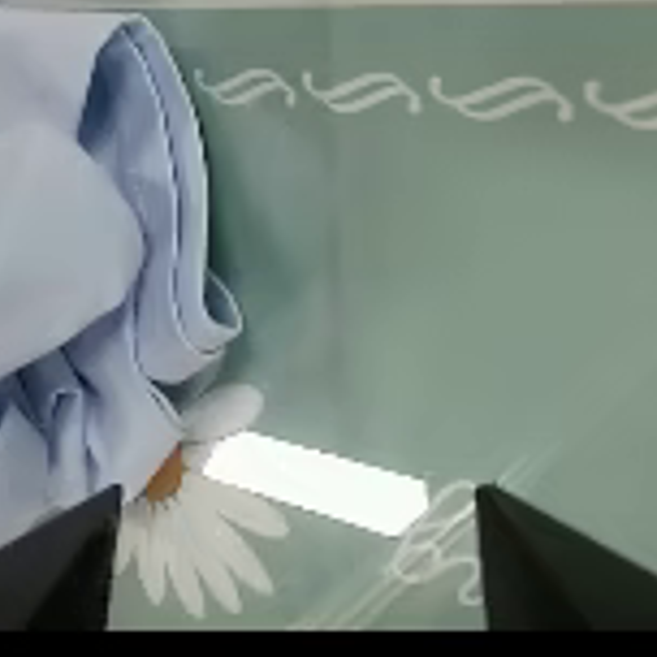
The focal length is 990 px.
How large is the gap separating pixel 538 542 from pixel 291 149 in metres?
0.119

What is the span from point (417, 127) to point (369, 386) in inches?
2.69

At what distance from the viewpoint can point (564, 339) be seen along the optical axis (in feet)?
0.711

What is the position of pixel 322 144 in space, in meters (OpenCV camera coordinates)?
(-0.002, -0.044, 0.237)

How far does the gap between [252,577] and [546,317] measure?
13.7 centimetres

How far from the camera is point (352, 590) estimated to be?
0.922 feet

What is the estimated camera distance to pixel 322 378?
0.858ft

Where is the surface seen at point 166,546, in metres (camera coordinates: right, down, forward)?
(-0.053, 0.072, 0.325)

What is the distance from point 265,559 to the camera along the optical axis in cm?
29.8

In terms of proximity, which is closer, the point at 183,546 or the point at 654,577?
the point at 654,577

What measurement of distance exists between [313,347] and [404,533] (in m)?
0.055

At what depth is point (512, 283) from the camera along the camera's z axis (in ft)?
0.721

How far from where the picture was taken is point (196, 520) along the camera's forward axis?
311 mm

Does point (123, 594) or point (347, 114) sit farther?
point (123, 594)

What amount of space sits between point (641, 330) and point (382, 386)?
0.069 m

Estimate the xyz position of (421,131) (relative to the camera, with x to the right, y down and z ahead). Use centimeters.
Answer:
(2.1, -4.4, 22.1)

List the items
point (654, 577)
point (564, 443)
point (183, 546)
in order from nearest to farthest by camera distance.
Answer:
point (654, 577) → point (564, 443) → point (183, 546)

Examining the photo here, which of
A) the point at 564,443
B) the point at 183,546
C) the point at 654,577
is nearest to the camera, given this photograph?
the point at 654,577

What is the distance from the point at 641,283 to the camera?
203mm

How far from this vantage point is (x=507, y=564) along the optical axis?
0.178m

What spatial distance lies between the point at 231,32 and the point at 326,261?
6.1 centimetres

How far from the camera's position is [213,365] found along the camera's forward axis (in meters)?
0.282

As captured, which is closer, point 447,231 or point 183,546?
point 447,231
